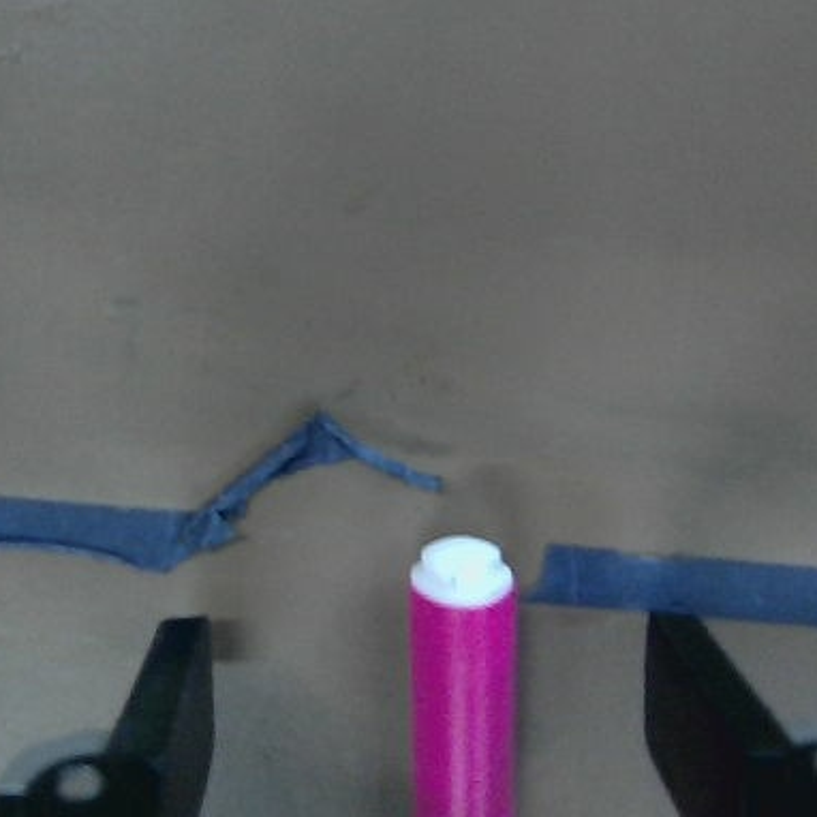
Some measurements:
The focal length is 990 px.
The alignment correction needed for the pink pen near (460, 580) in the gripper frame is 0.4 centimetres to the right and 2.0 centimetres up.
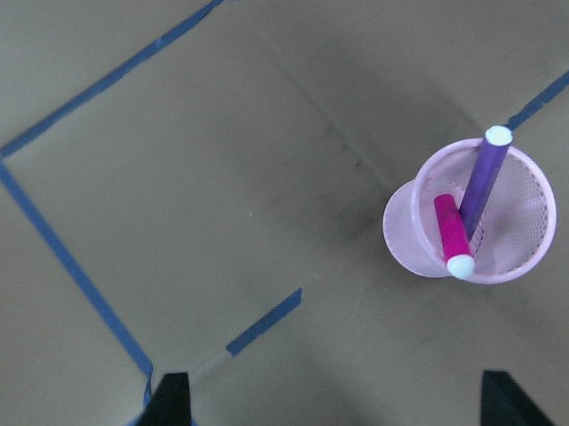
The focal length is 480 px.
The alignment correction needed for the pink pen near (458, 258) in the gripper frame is 8.0 centimetres to the right and 1.4 centimetres up.
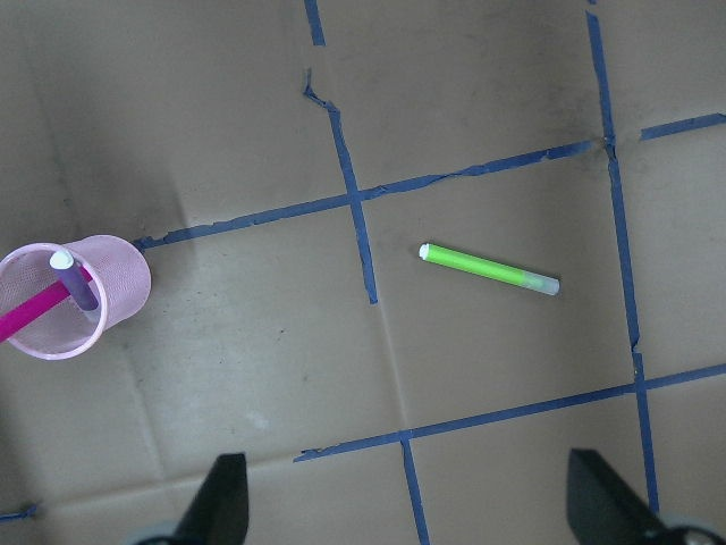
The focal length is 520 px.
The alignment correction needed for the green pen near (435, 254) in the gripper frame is 5.0 centimetres to the right and 4.4 centimetres up.
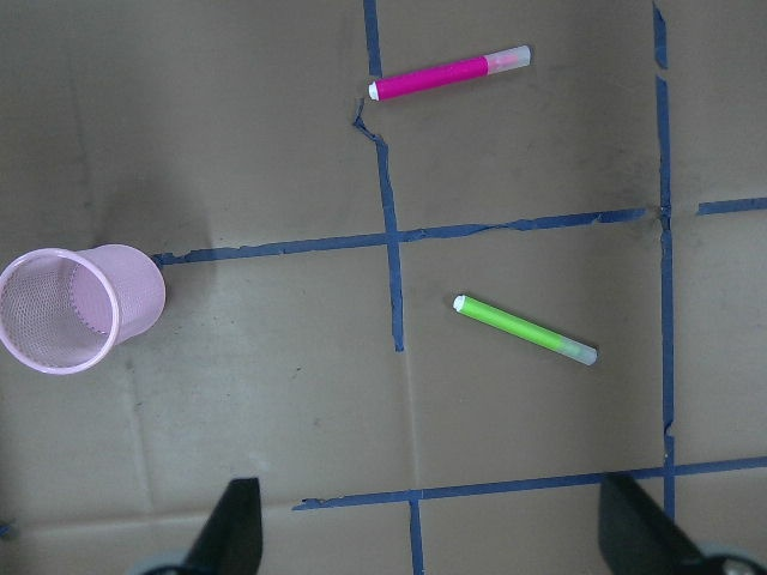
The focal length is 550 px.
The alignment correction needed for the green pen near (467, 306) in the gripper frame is 5.8 centimetres to the right and 1.2 centimetres up.
